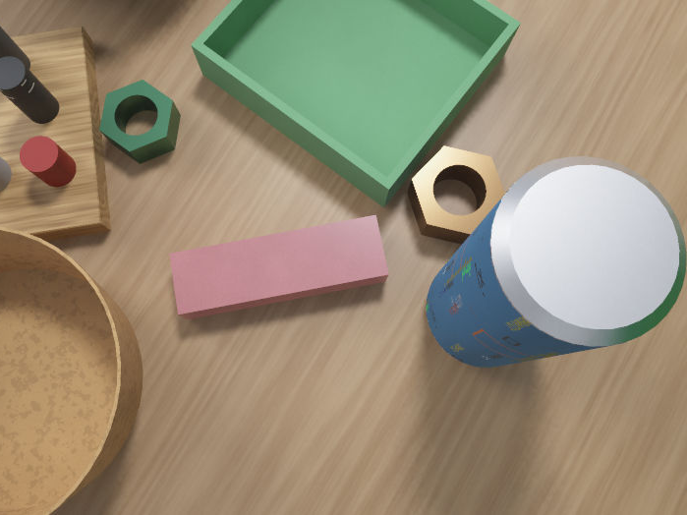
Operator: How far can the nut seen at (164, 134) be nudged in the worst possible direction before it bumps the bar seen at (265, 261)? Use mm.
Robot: about 54 mm
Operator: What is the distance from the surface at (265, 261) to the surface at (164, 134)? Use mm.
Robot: about 79 mm
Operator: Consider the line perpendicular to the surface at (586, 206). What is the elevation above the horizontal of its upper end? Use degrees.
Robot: about 90 deg
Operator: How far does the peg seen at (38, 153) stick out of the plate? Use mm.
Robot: about 21 mm
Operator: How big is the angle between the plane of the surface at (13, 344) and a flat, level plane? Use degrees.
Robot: about 0 deg
